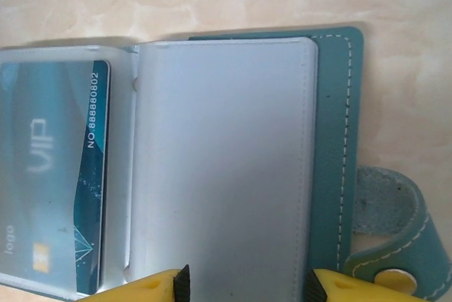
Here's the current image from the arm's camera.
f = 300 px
In the gripper's camera frame, the direction toward the blue credit card near (x=54, y=101) is up.
Aligning the TCP with the blue credit card near (x=54, y=101) requires a shift to the left.
